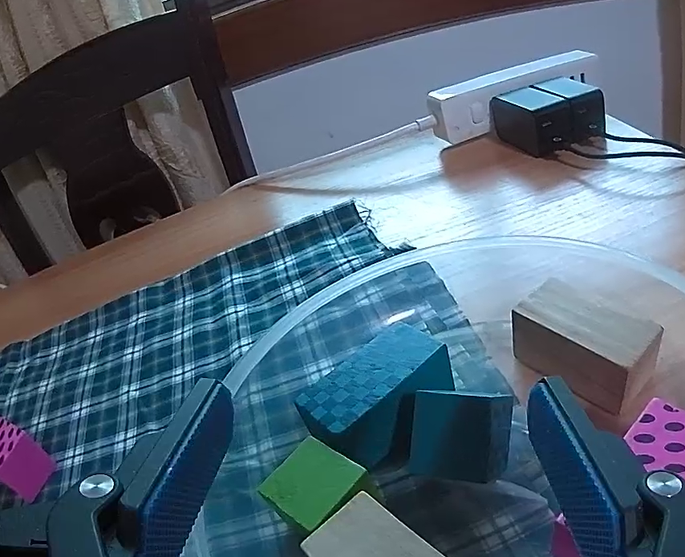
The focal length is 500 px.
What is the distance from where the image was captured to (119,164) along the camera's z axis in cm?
58.7

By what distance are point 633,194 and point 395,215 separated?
0.174 metres

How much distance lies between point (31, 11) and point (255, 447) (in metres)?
0.620

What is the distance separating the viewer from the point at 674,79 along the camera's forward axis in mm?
766

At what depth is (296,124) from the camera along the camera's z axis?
78.2cm

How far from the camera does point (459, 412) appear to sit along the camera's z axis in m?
0.159

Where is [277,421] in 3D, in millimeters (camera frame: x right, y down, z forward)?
(-32, 68, 229)

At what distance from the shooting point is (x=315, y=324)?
243mm

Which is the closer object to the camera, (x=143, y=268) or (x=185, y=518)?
(x=185, y=518)

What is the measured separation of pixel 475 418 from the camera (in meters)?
0.156

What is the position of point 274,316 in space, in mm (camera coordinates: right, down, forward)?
(-41, 23, 298)

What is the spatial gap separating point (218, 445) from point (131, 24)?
57.1 cm

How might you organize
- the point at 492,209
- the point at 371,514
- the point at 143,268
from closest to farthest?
the point at 371,514, the point at 492,209, the point at 143,268

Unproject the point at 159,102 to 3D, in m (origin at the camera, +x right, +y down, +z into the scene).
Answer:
(-0.245, -0.227, 0.591)

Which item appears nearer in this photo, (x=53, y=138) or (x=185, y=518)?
(x=185, y=518)

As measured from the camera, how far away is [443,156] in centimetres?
41.5

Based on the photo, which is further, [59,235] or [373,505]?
[59,235]

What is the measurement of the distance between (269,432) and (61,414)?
16.0 cm

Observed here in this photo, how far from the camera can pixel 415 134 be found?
47.0 cm

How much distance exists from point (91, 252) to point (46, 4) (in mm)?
343

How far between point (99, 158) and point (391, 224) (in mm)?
437

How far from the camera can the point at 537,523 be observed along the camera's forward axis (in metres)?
0.152

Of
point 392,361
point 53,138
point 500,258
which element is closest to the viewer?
point 392,361
